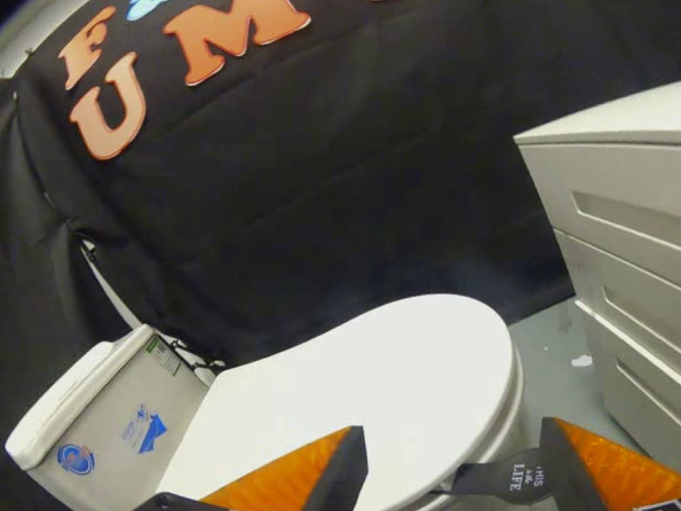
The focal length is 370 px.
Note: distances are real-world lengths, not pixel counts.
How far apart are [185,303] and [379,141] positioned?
0.71m

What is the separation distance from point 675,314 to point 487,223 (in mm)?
711

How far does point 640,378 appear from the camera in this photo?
26.0 centimetres

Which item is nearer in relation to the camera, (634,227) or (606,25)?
(634,227)

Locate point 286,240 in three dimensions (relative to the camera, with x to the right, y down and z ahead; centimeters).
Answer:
(-13.6, -4.4, 91.2)

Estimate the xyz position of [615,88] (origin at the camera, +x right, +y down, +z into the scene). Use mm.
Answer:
(672, -538, 675)

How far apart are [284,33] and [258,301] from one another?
78.2cm

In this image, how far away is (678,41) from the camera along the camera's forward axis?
494 millimetres

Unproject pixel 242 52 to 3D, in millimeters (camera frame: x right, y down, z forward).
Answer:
(-286, -556, 745)

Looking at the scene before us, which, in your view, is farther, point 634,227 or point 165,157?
point 165,157

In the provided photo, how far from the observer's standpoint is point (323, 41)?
0.74 metres

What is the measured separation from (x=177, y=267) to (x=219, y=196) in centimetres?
25.3

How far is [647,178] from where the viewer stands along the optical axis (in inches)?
6.63

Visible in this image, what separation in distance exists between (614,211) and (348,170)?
0.67 m

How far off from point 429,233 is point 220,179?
546mm

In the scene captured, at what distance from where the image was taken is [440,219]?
0.87 metres

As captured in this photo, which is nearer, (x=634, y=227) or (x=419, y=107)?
(x=634, y=227)

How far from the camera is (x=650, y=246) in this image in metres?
0.19

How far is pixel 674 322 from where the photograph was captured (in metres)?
0.19

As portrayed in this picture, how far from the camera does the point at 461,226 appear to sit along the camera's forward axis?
34.47 inches

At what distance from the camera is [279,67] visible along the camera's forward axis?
30.06 inches
